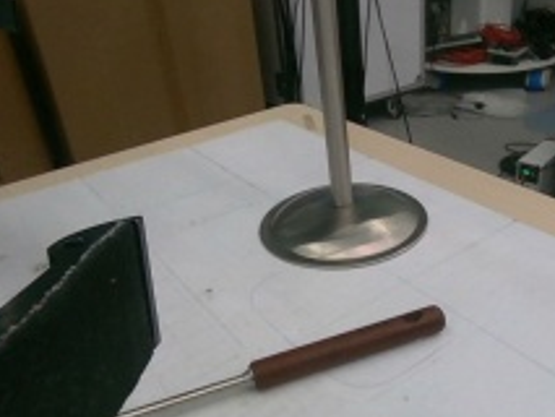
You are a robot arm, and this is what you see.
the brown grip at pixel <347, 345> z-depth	33.6 cm
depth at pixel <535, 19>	302.9 cm
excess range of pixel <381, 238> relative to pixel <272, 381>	12.8 cm
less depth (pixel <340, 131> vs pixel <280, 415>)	Pixel <280, 415>
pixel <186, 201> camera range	57.8 cm
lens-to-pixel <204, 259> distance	47.6 cm
